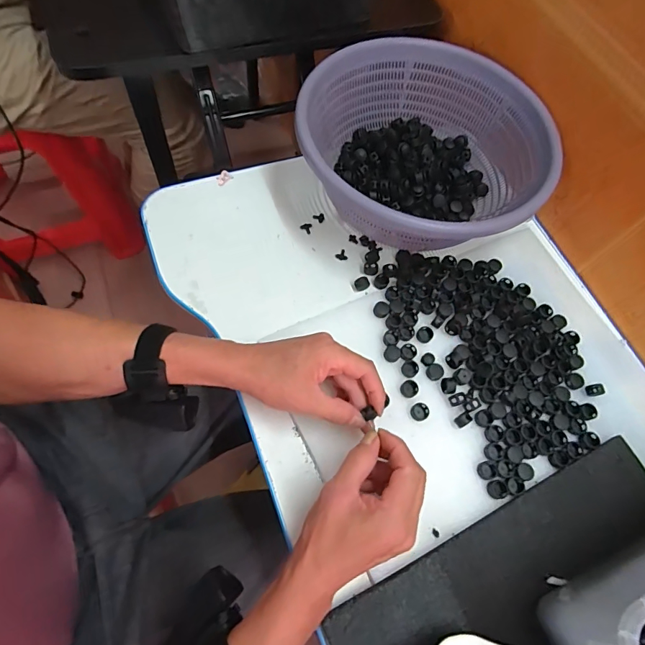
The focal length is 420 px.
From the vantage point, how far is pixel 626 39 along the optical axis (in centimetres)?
41.3

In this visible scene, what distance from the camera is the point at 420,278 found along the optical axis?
0.49 metres

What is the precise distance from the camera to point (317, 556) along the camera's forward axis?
31.7 centimetres

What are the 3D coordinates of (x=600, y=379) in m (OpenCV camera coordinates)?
(0.299, 0.062, 0.450)

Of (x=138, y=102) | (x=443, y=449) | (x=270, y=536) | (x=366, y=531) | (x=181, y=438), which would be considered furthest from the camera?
(x=138, y=102)

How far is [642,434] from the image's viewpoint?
1.398 feet

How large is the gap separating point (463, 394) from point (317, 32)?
0.48 m

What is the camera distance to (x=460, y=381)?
1.429 ft

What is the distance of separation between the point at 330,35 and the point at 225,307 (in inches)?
15.09

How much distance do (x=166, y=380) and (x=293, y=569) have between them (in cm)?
18.9

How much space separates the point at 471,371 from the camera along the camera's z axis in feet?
1.45

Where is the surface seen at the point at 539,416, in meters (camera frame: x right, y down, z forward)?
(0.223, 0.097, 0.429)

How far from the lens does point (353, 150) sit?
0.55 metres

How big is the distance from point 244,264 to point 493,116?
374 millimetres

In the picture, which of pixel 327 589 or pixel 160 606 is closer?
pixel 327 589

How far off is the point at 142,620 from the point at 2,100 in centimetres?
86.3

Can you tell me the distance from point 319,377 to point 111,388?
188 mm

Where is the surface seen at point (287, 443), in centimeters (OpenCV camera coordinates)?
(-3.4, 11.9, 41.0)

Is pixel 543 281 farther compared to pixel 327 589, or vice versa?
pixel 543 281

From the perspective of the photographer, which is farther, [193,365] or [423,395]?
[423,395]

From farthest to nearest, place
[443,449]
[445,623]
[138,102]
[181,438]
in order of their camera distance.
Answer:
[138,102] > [181,438] > [443,449] > [445,623]

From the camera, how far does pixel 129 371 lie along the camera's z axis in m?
0.36

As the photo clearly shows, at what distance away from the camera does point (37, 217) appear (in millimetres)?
1313
